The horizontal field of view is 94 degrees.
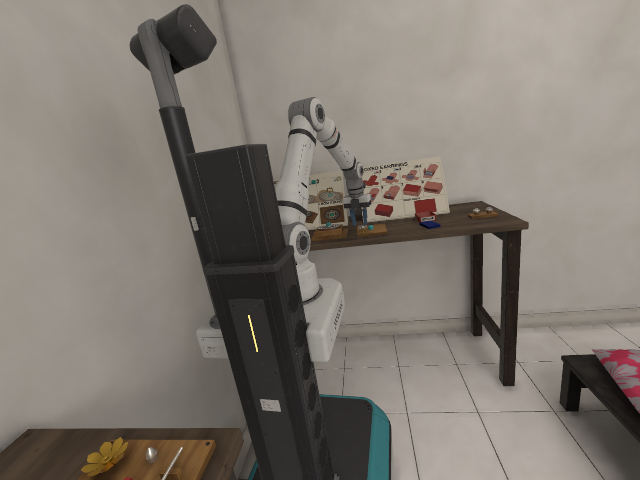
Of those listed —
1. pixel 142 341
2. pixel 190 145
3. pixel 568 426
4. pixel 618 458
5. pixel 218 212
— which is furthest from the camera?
pixel 568 426

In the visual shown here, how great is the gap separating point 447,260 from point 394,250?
1.008 ft

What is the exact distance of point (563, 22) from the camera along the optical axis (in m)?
1.349

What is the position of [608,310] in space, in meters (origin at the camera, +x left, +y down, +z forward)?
(-1.631, 0.399, 1.702)

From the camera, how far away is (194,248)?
1.075 metres

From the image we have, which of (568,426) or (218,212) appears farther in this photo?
(568,426)

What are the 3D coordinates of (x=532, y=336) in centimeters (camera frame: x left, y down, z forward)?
(-121.2, 55.0, 171.6)

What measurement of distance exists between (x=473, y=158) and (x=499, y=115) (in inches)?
8.88

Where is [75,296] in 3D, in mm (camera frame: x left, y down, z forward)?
(512, 118, 630)

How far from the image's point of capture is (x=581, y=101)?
4.690ft

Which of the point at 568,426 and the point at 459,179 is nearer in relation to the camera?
the point at 568,426

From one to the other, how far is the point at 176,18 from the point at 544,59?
1609 millimetres

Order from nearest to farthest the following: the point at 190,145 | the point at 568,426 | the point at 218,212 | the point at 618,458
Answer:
the point at 218,212 → the point at 190,145 → the point at 618,458 → the point at 568,426

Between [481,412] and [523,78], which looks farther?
[523,78]

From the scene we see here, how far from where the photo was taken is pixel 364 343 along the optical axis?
1878 millimetres

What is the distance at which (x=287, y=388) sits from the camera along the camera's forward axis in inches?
25.96

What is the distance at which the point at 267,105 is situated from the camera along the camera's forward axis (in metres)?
1.609

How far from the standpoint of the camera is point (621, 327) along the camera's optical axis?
1.680 m

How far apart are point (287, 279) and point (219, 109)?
1.099 meters

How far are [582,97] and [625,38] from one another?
26.5 centimetres

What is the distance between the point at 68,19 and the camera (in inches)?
26.77

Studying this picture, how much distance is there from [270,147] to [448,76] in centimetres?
96.7

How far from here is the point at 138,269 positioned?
0.807m
